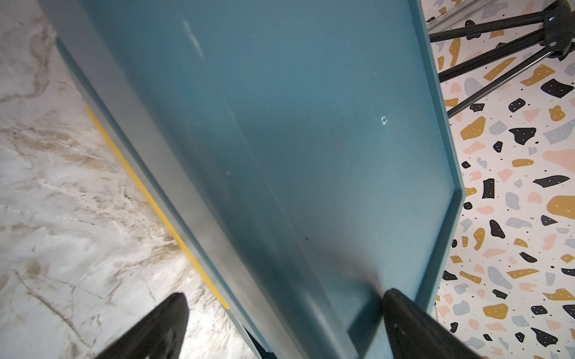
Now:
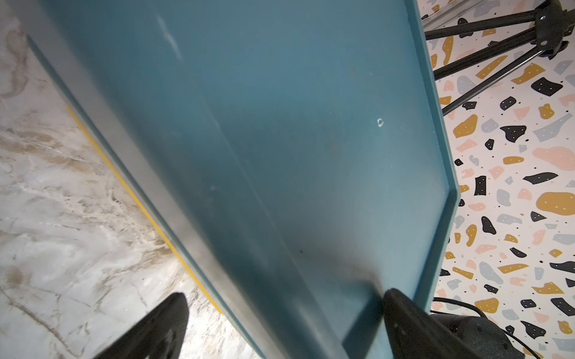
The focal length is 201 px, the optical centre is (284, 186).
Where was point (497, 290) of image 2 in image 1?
[506, 295]
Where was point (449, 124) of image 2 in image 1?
[456, 126]
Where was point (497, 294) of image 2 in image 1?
[507, 300]
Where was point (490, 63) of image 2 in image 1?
[498, 65]
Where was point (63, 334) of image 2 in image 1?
[77, 324]
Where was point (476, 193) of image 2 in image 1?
[484, 196]
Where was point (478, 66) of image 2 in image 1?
[486, 67]
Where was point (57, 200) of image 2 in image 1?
[73, 196]
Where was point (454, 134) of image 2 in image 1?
[461, 136]
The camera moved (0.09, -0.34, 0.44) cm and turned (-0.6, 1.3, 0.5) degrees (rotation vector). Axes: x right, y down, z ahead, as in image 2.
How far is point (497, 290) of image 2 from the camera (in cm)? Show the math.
Match in image 1: (506, 295)
Lens distortion: small, but non-square pixels can throw off triangulation
Depth by eye ≈ 58.6 cm
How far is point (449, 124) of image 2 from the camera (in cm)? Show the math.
Match in image 1: (456, 126)
Lens distortion: small
Corrected for the turn = (456, 126) rotated by (0.6, -1.3, -0.5) degrees = (448, 123)
Shift in x = 448 − 449 = -1 px, too small to triangulate
Depth by eye ≈ 60.2 cm
